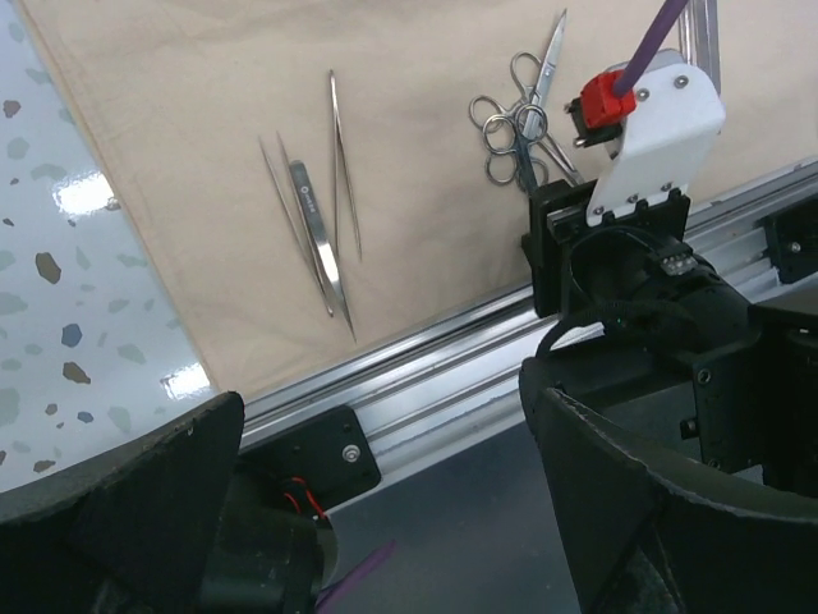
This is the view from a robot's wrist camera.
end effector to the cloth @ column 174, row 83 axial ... 9.5 in
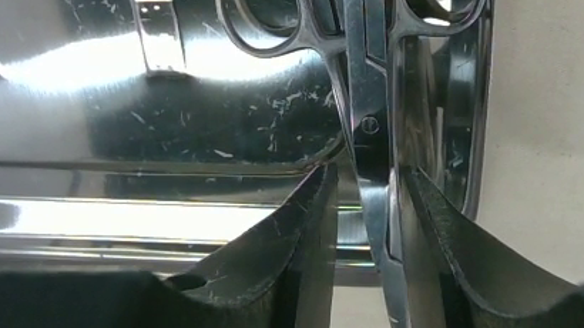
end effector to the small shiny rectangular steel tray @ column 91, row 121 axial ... 1.0 in
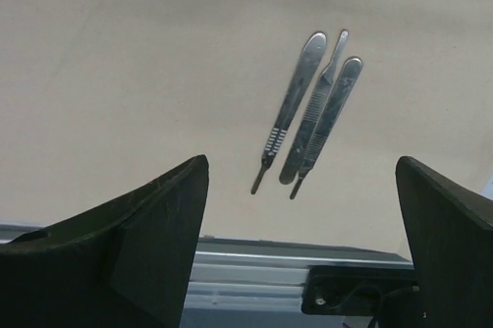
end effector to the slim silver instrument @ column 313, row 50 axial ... 3.7 in
